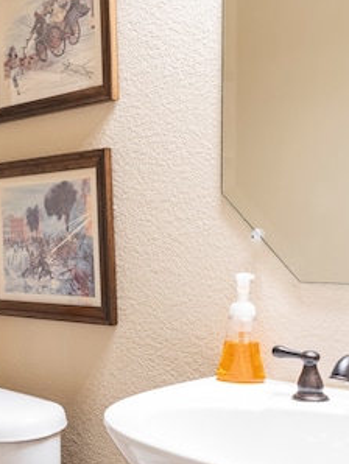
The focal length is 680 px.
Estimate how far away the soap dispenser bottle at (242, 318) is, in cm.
113.1
